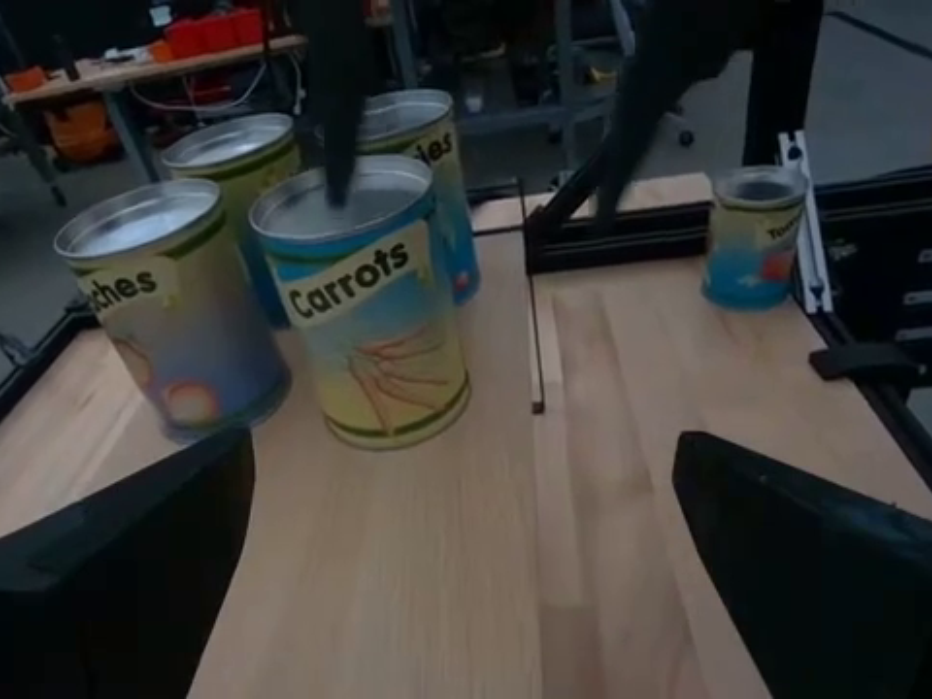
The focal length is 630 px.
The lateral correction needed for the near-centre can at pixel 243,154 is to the left.
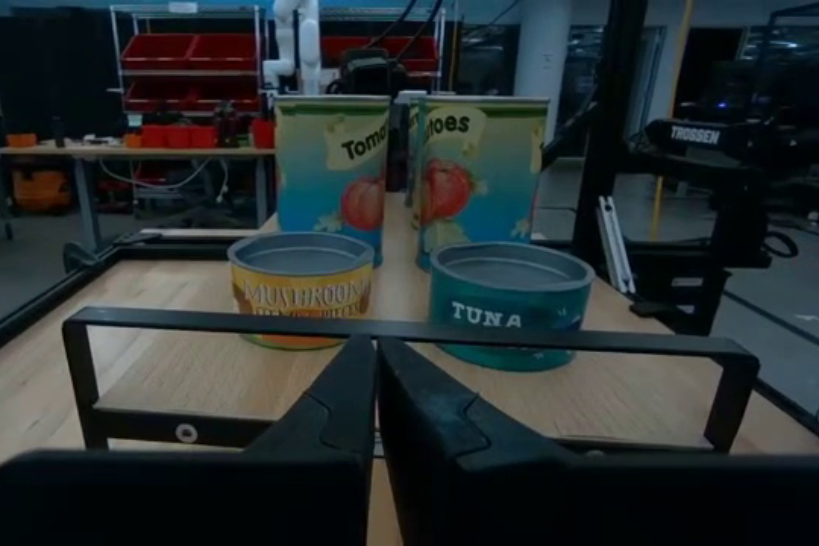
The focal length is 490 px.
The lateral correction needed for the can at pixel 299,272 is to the left.
